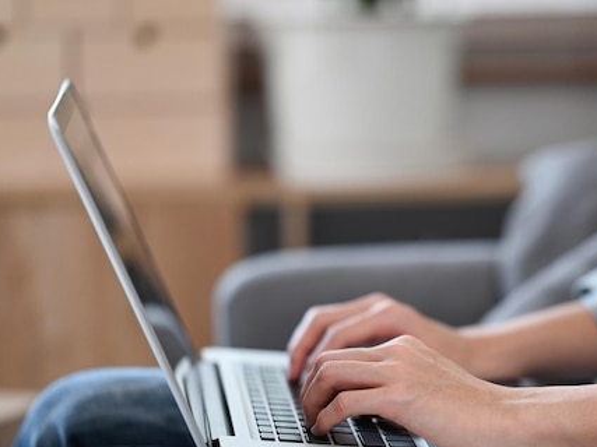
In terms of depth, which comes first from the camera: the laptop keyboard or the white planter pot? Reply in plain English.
The nearer one is the laptop keyboard.

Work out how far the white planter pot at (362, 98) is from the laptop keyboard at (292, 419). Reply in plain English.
My estimate is 111cm.

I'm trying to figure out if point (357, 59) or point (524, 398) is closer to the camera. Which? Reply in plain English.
Point (524, 398) is the nearer one.

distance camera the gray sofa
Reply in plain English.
Roughly 190cm.

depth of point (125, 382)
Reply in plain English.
Maybe 143cm.

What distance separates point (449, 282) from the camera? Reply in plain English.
Point (449, 282) sits about 189cm away.

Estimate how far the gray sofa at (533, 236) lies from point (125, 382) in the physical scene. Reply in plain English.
Looks like 59cm.

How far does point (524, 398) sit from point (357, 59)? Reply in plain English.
Approximately 119cm.

